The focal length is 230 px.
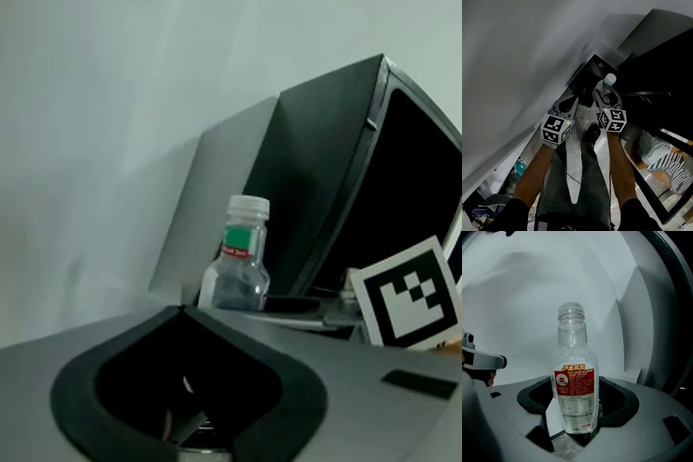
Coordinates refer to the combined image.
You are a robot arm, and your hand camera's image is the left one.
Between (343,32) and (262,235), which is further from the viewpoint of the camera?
(343,32)

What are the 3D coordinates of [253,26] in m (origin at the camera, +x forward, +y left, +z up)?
(0.471, -0.089, 0.534)

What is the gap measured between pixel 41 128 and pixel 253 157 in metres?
0.544

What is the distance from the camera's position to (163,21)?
33.7 centimetres

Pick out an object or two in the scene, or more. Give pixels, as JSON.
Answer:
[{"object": "dark cabinet", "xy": [382, 193]}]

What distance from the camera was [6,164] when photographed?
11.3 centimetres

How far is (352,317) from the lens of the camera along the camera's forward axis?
170 millimetres

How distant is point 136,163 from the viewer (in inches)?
19.11

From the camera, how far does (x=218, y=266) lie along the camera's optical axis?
0.216 metres

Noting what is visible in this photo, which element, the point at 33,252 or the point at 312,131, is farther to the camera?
the point at 312,131

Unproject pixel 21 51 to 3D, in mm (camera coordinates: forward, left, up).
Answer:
(80, 133, 117)

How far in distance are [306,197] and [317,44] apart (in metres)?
0.511

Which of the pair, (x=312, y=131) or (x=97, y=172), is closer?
(x=97, y=172)

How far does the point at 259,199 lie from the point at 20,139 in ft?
0.709

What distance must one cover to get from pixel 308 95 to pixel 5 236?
55.0cm

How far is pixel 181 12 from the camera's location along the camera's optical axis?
1.231ft

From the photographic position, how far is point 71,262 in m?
0.330

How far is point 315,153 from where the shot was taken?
0.380 metres
